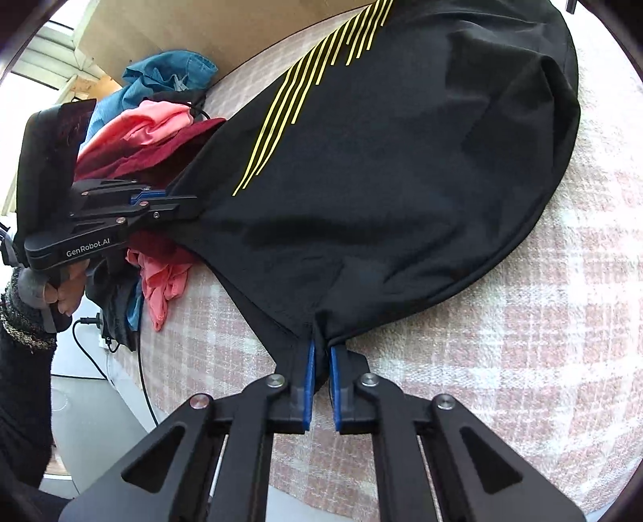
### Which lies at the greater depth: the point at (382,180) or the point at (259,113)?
The point at (259,113)

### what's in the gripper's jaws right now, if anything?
A black garment with yellow stripes

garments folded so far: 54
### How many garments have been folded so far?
54 garments have been folded so far.

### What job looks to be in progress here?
Someone seems to be handling clothes with two grippers, perhaps to fold or sort them.

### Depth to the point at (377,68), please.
Approximately 12.7 centimetres

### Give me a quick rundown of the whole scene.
A black garment with yellow stripes is spread over a pink and white checked cloth, with one end at the gripper's jaws. A pile of blue, pink and dark red fabric sits to the left. A second hand-held gripper, held by a person in a dark sleeve, is next to the pile.

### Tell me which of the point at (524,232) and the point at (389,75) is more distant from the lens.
The point at (389,75)

